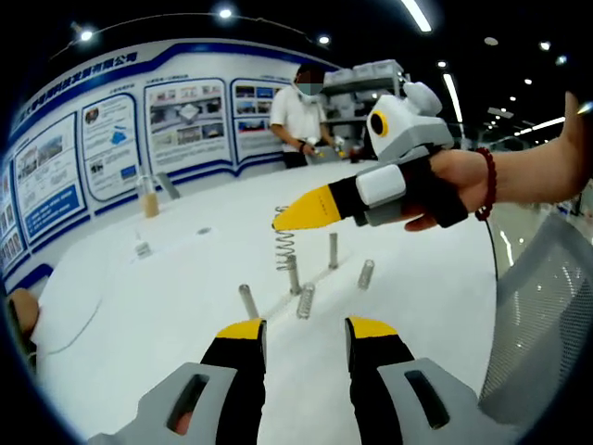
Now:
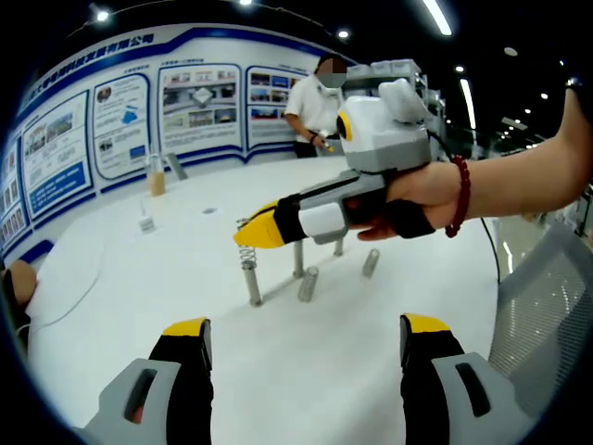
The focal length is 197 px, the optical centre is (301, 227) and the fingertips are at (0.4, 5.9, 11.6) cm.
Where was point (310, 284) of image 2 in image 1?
[308, 300]
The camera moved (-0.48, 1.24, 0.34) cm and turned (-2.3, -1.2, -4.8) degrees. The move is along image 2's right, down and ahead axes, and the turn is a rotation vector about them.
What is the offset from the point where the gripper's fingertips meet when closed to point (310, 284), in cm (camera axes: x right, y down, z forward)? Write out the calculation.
Match in image 1: (308, 300)
Lens distortion: small
With the camera's turn undone = (308, 300) rotated by (2.3, 1.2, 4.8) degrees = (306, 292)
Disparity in y = 292 - 284 = 8 px, too small to triangulate
Depth by eye ≈ 23.2 cm
Right of the camera ≈ 1.1 cm
Down from the camera ≈ 6.9 cm
From the fingertips = (right, down, depth) - fingertips = (1.1, 6.9, 23.2) - (0.4, 5.9, 11.6) = (0.7, 1.0, 11.6) cm
Between the fingers? no
